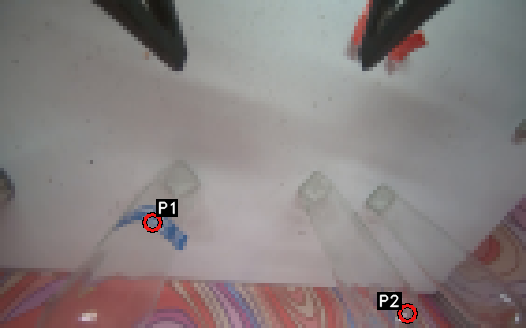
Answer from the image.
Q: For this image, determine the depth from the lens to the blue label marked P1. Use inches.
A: 7.1
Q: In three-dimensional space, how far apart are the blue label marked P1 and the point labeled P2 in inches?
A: 9.7
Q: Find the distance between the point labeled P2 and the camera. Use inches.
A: 6.4
